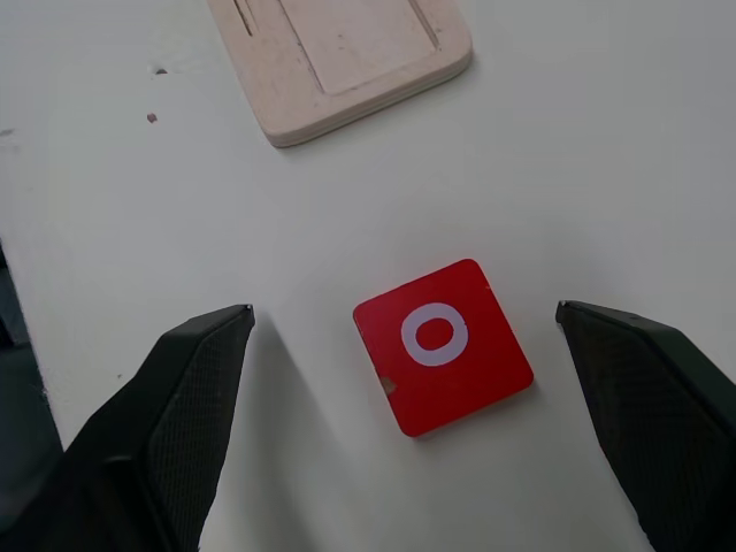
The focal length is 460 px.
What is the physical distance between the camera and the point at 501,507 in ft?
0.32

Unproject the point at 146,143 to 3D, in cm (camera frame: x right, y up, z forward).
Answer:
(-6.1, 3.8, 12.8)

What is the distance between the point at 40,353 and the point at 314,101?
0.314ft

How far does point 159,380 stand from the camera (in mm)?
65

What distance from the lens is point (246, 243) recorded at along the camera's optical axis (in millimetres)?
119

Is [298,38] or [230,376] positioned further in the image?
[298,38]

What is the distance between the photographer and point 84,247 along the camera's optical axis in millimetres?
120

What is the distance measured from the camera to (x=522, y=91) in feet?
0.42

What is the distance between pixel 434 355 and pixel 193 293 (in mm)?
62

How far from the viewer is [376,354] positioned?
97 mm

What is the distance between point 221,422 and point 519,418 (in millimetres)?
64

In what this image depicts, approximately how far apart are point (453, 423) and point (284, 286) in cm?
5.2

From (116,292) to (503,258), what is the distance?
99mm

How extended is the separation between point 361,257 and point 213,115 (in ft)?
0.20

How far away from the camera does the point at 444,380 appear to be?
0.311 feet

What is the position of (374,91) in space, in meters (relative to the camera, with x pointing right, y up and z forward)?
(0.003, 0.050, 0.122)

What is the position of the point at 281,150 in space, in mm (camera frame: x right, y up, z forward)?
(-22, 35, 125)

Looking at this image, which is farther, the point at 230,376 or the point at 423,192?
the point at 423,192

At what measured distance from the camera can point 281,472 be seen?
0.10 m

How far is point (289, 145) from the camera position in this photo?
12.4 cm
